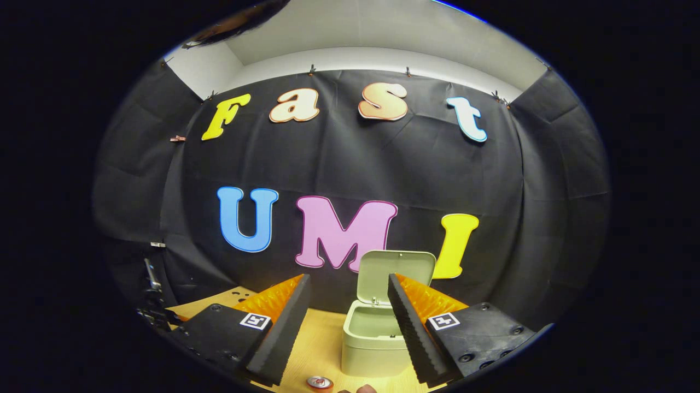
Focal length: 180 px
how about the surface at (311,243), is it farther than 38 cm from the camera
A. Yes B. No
A
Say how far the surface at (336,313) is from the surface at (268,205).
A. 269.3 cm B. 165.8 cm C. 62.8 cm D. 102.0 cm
C
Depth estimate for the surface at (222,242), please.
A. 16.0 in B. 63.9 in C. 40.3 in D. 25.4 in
D
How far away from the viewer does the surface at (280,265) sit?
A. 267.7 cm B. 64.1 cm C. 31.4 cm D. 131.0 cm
B
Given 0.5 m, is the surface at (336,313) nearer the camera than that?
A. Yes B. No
B
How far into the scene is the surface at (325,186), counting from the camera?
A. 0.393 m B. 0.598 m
B
